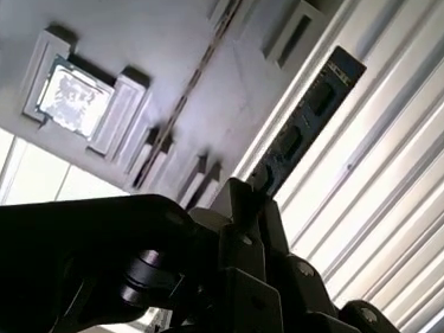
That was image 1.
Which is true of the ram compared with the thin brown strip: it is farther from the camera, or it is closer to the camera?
Closer
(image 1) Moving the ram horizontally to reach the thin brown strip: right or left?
Left
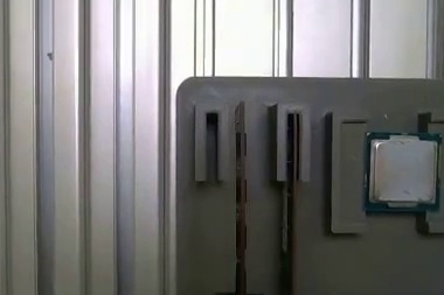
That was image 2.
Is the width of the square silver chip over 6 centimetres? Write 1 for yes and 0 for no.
0
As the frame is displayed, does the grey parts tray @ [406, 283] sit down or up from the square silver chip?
Down
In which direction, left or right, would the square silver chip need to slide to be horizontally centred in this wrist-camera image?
Left
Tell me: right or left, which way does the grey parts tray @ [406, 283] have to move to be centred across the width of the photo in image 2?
Left
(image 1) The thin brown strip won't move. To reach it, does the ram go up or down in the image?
Up
